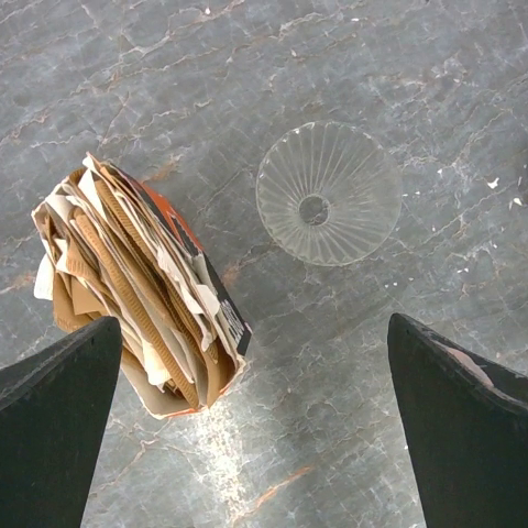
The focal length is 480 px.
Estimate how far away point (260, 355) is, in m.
0.384
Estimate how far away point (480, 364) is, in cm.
10.2
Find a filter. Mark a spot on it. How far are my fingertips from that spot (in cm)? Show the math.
Where the fingertips would meet: pixel (252, 325), depth ~ 14.9 cm
Filter: pixel (330, 186), depth ~ 37.0 cm
Forward = object depth - fingertip depth = 37.0 - 14.9 = 22.1 cm
Right of the fingertips ~ 5.8 cm
Down from the fingertips ~ -8.0 cm
Distance = sqrt(forward**2 + right**2 + down**2) = sqrt(22.1**2 + 5.8**2 + (-8.0)**2) = 24.2 cm
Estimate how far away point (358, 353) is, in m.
0.387
